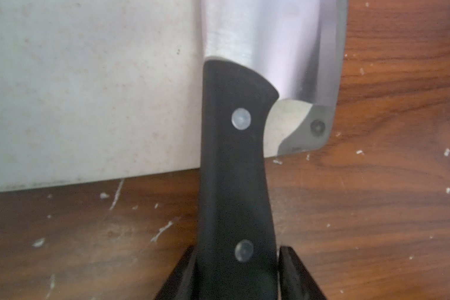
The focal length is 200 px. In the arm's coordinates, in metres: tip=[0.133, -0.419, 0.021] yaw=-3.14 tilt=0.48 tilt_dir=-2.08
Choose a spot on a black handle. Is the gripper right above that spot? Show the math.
Black handle: at (234, 208)
Where the gripper would land: (239, 247)
Gap right in the picture ≈ -0.006 m
Gap up in the picture ≈ 0.024 m
Picture right, in the arm's axes = (cos(yaw), sin(yaw)) = (cos(-3.14), sin(-3.14)) = (-1.000, -0.002)
Picture up, in the arm's axes = (-sin(yaw), cos(yaw)) = (0.002, -1.000)
Move = gap right × picture right + gap up × picture up = -0.006 × (-1.000, -0.002) + 0.024 × (0.002, -1.000) = (0.006, -0.024) m
New position = tip + move = (0.133, -0.419) + (0.006, -0.024) = (0.139, -0.443) m
Distance to move = √(0.006² + (-0.024)²) = 0.025 m
Lined up (within 0.02 m)? 0.025 ≥ 0.02, so no
